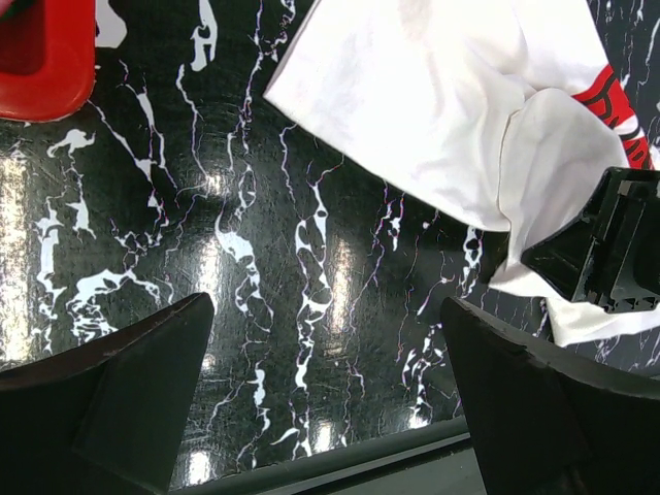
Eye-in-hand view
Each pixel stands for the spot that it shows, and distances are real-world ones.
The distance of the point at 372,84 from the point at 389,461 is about 13.1 inches.
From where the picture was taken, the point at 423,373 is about 14.6 inches away.
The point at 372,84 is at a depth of 10.9 inches.
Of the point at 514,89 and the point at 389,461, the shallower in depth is the point at 514,89.
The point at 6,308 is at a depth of 8.1 inches.
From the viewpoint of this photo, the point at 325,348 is 12.2 inches away.
